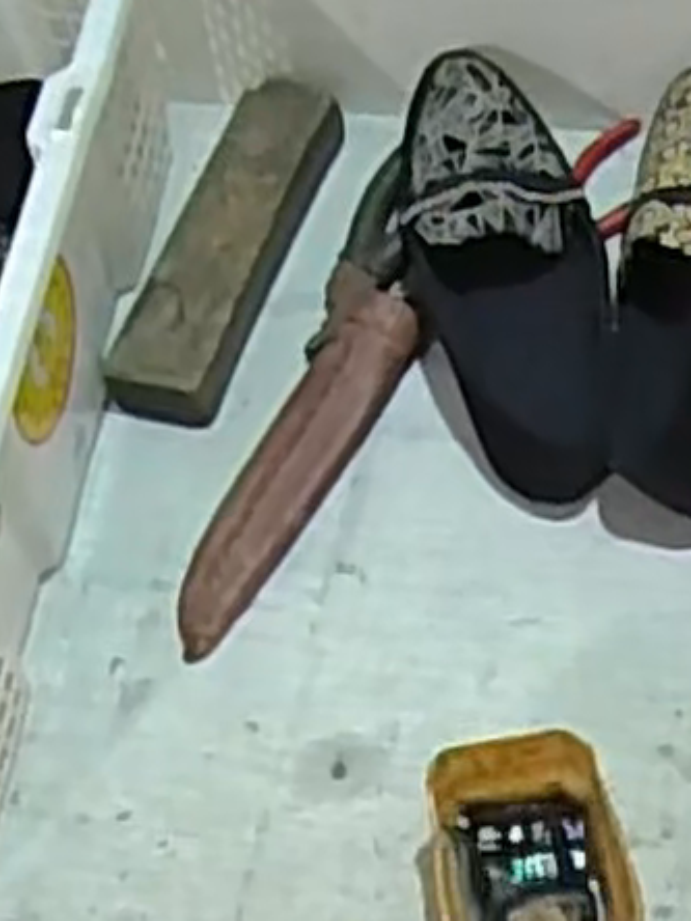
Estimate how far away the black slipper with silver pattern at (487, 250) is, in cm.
77.1
